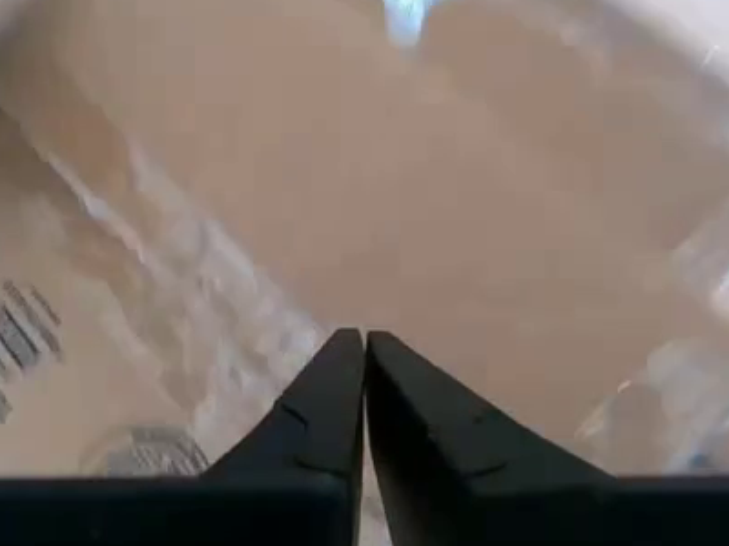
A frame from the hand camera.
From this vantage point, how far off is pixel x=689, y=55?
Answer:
247 mm.
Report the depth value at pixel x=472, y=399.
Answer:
79 mm.
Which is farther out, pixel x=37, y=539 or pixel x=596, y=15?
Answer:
Pixel x=596, y=15.
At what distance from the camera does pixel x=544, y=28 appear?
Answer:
255 mm.
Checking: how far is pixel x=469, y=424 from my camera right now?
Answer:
71 mm.
